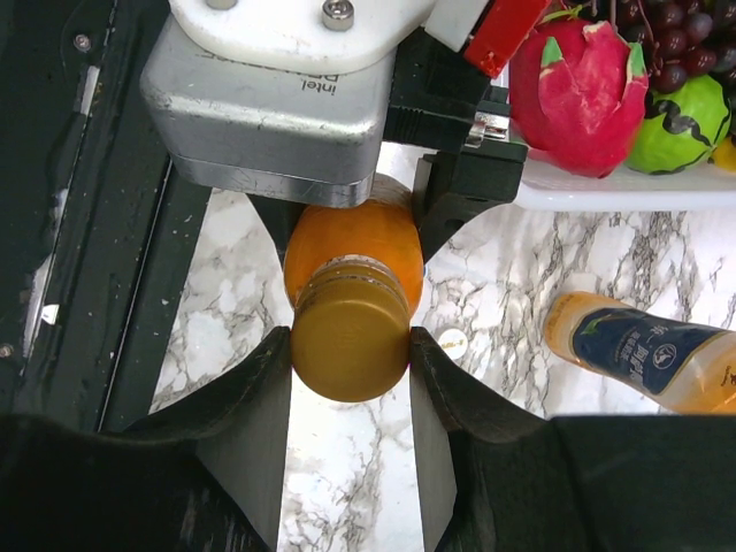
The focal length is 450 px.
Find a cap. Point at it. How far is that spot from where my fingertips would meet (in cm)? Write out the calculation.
Where the fingertips would meet: at (352, 338), depth ~ 14.9 cm
Cap: at (351, 313), depth ~ 13.5 cm
Forward = object depth - fingertip depth = 13.5 - 14.9 = -1.4 cm
Right of the fingertips ~ 0.0 cm
Down from the fingertips ~ -0.9 cm
Total distance = sqrt(forward**2 + right**2 + down**2) = sqrt((-1.4)**2 + 0.0**2 + (-0.9)**2) = 1.7 cm
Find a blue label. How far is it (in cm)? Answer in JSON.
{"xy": [637, 347], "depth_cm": 31.2}
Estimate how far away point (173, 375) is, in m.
0.373
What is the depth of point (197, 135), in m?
0.077
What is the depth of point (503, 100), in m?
0.137
